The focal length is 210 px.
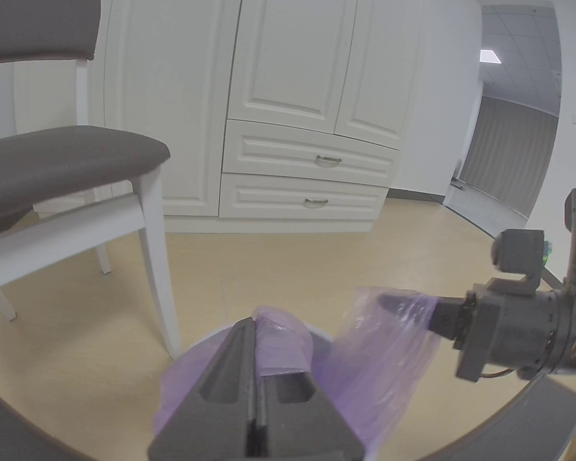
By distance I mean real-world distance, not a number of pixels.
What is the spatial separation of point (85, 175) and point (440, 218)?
2.186 metres

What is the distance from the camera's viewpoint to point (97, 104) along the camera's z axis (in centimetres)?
40.0

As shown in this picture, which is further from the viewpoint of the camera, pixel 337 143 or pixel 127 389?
pixel 337 143

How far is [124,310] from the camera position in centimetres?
41.5

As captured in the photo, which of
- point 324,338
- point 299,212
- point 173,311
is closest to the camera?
point 324,338

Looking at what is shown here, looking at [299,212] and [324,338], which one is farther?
[299,212]

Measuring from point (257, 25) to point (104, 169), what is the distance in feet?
2.171

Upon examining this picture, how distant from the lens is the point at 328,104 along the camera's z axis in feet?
2.193

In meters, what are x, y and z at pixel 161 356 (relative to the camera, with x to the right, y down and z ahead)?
(-0.263, 0.282, 0.360)

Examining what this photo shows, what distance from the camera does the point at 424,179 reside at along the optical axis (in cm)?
186.4

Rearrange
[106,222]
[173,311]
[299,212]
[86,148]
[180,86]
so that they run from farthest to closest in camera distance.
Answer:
[299,212]
[180,86]
[173,311]
[106,222]
[86,148]

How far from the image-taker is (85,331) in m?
0.324

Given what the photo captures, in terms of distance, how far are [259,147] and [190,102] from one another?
268 millimetres

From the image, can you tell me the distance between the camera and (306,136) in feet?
2.296

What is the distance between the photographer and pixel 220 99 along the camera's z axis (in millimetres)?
542

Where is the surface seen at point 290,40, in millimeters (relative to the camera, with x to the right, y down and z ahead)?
(29, -596, 506)

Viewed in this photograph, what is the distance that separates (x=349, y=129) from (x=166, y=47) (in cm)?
69.0

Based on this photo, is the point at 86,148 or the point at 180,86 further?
the point at 180,86

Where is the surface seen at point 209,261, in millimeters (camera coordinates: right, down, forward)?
(-262, 108, 669)

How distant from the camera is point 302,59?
0.553m

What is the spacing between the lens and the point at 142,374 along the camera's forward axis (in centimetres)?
31.2

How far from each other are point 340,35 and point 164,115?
659 millimetres

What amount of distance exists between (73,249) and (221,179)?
59.8cm
